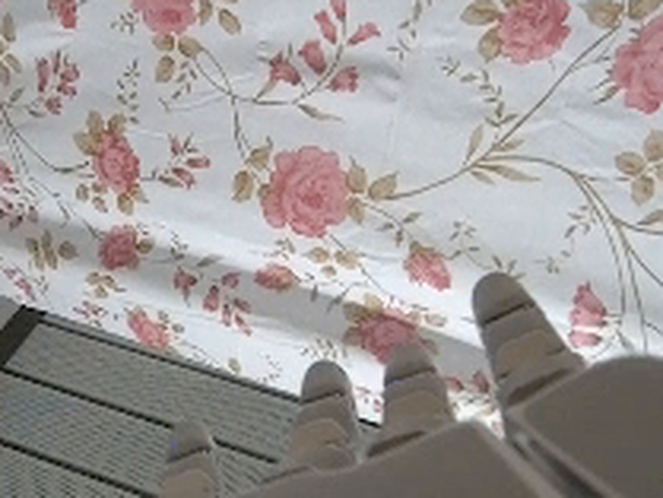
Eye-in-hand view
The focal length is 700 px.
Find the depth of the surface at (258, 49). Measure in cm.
Estimated at 63.1 cm.
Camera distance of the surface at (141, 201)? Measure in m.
The surface at (141, 201) sits about 0.719 m away.
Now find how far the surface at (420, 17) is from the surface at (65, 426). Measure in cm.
That's roughly 133.2 cm.
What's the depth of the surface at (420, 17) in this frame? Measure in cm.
Its depth is about 59.1 cm.
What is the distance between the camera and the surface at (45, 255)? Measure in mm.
It's roughly 802 mm from the lens.
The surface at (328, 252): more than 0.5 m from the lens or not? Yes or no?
yes
